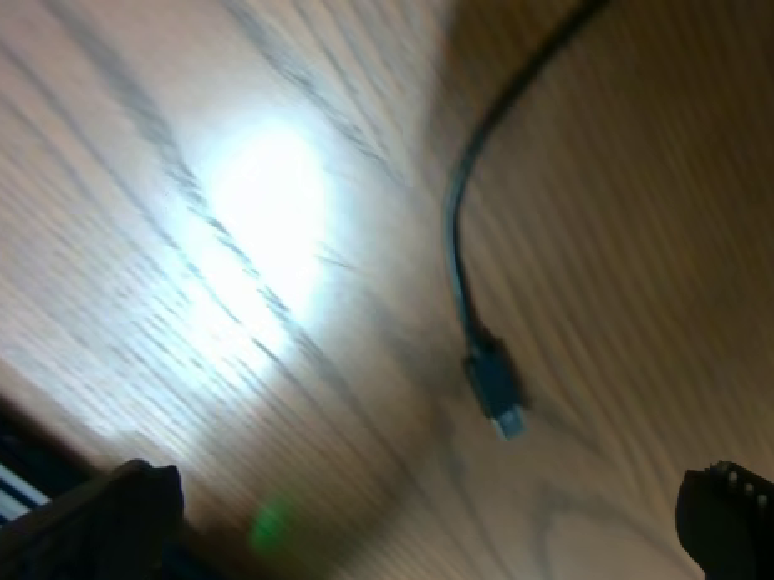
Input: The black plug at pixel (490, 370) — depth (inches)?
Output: approx. 8.5 in
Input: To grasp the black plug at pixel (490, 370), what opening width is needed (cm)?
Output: approx. 1.7 cm
